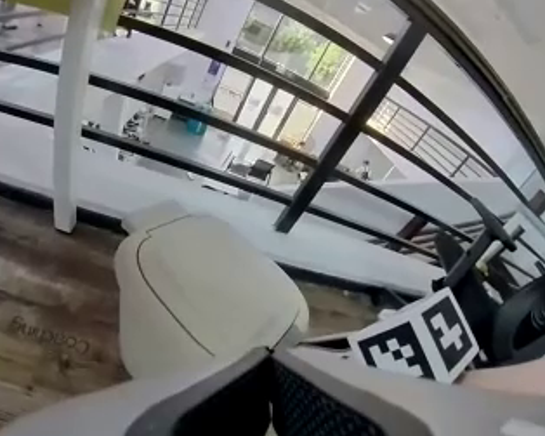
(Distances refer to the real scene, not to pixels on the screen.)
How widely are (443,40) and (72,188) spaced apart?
3.664 ft

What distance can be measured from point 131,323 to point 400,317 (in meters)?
0.339

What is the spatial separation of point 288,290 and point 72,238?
0.686m

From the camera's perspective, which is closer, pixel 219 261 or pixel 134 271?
pixel 134 271

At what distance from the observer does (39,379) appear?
1.318 feet

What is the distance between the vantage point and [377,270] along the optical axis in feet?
3.863

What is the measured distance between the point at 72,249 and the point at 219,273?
58.6 cm

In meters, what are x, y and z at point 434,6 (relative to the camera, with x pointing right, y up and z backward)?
(0.442, 0.568, -0.530)

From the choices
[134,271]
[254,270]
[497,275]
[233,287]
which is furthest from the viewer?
[497,275]

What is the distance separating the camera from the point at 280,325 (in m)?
0.351

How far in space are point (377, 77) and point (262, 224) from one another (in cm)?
64.5

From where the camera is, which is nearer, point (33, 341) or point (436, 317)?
point (436, 317)

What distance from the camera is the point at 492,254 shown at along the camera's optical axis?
1.018m

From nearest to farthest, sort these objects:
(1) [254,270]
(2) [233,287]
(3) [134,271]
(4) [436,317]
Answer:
(4) [436,317]
(3) [134,271]
(2) [233,287]
(1) [254,270]

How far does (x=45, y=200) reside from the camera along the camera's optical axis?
2.161 ft

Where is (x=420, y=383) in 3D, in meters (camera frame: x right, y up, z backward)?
(0.048, -0.052, -0.070)

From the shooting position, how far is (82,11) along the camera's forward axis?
1.126ft

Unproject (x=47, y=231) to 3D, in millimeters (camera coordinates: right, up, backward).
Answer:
(-678, -41, -638)

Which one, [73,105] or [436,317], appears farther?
[73,105]

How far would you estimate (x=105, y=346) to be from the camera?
20.90 inches

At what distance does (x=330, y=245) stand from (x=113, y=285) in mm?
850

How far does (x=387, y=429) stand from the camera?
48 millimetres

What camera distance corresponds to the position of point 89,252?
0.674 meters
